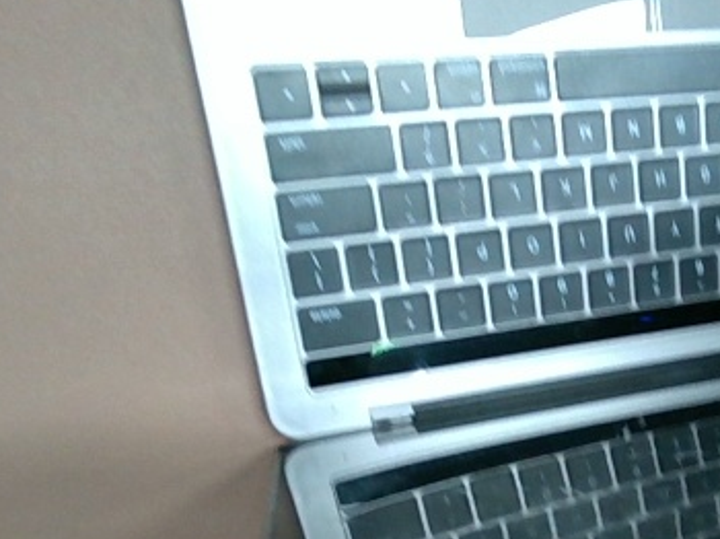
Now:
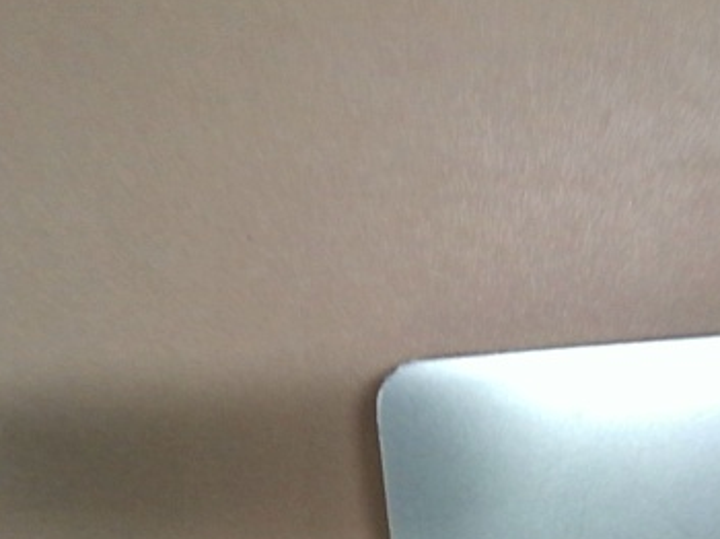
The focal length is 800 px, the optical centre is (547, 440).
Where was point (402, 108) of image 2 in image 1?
out of view
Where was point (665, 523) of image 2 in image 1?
out of view
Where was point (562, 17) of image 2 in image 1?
out of view
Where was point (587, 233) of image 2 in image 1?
out of view
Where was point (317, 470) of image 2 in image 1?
out of view
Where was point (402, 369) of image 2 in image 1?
out of view
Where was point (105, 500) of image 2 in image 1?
out of view
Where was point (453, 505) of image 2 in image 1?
out of view
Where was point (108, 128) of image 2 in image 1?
out of view
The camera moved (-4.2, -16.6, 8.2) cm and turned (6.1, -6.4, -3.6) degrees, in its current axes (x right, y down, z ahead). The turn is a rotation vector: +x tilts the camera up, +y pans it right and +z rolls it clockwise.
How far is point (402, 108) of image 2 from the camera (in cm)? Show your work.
In image 1: out of view, so can't triangulate
Estimated depth ≈ 16.3 cm
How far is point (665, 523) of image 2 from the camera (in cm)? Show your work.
In image 1: out of view, so can't triangulate
Estimated depth ≈ 18.3 cm
